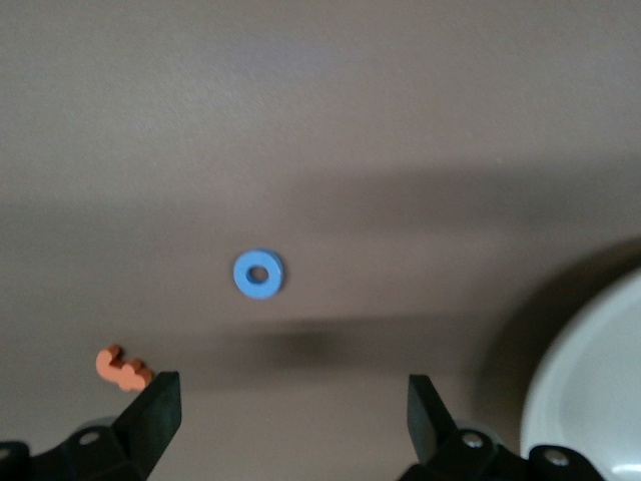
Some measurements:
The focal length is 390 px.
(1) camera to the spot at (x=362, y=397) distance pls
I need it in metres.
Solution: about 0.217 m
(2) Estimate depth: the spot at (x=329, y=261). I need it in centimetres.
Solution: about 20.0 cm
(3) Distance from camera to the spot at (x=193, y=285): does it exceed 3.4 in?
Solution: yes
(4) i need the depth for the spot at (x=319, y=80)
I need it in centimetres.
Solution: about 17.9 cm
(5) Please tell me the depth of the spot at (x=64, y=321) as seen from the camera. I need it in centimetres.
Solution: about 22.1 cm
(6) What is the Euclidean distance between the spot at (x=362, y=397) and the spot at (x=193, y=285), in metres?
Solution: about 0.112 m
